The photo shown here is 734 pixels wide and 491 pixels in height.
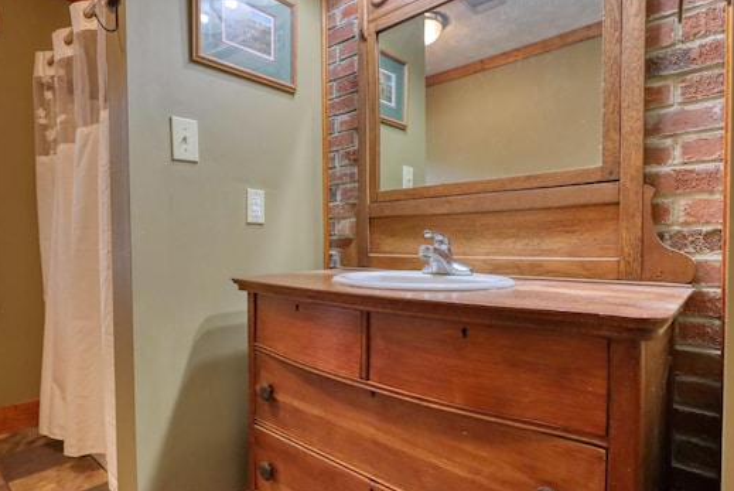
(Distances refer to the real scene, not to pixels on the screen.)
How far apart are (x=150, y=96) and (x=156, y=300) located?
578 millimetres

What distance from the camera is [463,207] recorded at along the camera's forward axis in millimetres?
1317

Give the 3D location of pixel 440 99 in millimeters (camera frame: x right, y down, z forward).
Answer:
(244, -485, 1409)

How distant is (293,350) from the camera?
41.6 inches

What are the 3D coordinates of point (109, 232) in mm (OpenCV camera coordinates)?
(-862, -42, 1376)

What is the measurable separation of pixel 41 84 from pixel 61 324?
1.13 meters

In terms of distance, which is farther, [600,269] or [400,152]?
[400,152]

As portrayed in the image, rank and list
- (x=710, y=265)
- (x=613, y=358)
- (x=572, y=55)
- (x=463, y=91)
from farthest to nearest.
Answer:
(x=463, y=91) → (x=572, y=55) → (x=710, y=265) → (x=613, y=358)

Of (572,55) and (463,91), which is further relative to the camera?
(463,91)

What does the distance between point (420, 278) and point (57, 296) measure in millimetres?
1625

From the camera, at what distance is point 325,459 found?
3.27 feet

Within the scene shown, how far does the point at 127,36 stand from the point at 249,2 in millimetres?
483

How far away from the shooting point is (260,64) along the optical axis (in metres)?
1.48

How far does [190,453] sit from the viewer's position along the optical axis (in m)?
1.27

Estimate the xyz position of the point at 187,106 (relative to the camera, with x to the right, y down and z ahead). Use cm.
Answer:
(-55, -42, 126)

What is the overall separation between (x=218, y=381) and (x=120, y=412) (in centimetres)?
28

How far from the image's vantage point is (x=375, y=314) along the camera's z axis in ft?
2.88

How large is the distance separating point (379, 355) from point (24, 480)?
69.6 inches

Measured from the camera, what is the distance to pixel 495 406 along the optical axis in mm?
717

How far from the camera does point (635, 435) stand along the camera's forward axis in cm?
60

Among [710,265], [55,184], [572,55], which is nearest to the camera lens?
[710,265]

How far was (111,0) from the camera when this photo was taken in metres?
1.16
